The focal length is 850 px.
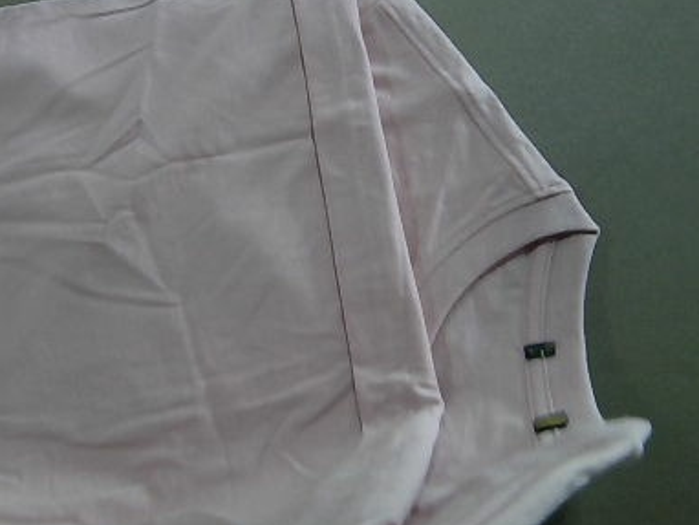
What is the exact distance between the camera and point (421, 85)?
398 mm

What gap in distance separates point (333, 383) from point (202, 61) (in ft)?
0.567

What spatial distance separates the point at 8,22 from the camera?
435mm

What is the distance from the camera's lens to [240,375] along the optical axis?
14.50 inches

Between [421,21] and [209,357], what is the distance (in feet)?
0.620

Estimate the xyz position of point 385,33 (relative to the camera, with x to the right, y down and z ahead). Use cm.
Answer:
(1.7, -11.1, 40.7)

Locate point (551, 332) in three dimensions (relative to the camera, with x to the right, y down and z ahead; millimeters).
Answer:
(82, 28, 354)

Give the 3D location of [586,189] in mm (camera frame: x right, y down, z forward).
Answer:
(103, -32, 380)

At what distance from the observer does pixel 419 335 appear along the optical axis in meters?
0.360

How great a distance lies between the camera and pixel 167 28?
42.1cm

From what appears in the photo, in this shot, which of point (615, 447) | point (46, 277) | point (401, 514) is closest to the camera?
point (401, 514)

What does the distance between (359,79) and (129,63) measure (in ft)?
0.393

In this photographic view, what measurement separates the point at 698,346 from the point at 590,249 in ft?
0.186

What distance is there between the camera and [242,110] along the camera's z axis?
40.4 cm

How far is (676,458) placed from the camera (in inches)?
13.68

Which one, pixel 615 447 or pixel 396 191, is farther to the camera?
pixel 396 191

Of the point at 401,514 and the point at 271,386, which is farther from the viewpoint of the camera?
the point at 271,386

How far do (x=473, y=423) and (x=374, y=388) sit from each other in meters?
0.042

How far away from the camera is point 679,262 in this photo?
36.9cm

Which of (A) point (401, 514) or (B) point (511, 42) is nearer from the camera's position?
(A) point (401, 514)

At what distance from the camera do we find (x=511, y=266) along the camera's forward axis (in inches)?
14.50

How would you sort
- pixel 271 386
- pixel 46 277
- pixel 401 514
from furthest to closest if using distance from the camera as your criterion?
pixel 46 277 → pixel 271 386 → pixel 401 514

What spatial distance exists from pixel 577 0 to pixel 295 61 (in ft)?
0.447
